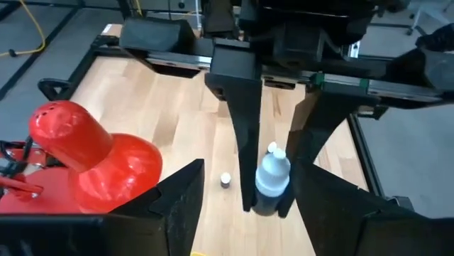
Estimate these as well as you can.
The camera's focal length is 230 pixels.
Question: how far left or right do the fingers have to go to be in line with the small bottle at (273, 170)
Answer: right 0.5 in

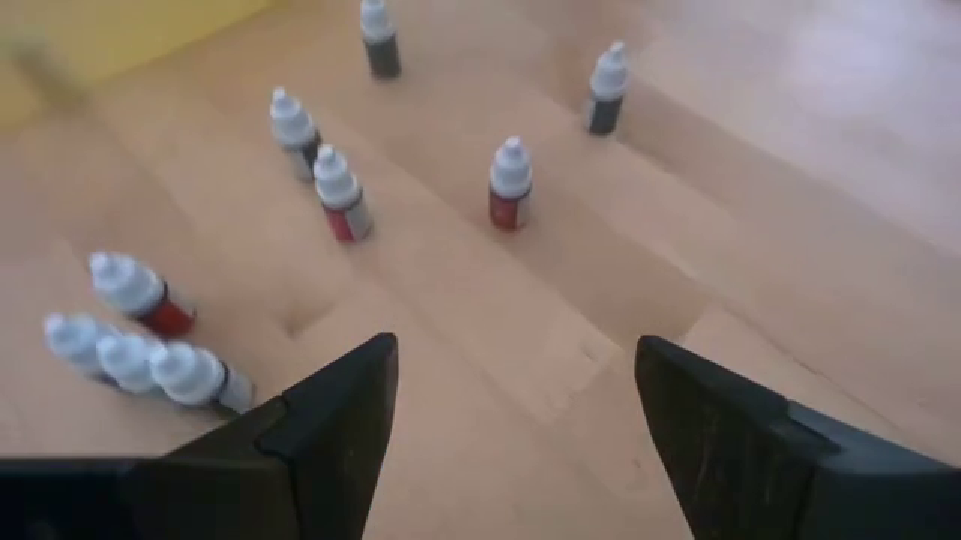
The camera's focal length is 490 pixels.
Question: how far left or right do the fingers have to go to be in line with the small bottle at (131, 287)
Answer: left 5.3 in

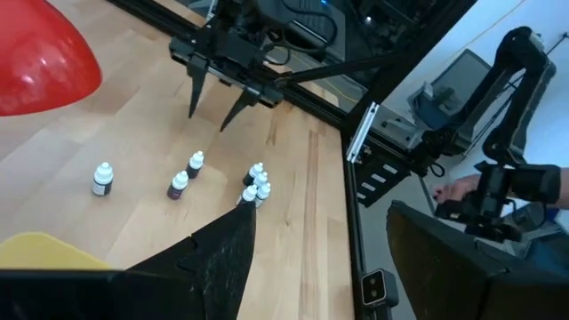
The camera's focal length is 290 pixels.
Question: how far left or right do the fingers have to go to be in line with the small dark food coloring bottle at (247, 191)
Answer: left 2.6 in

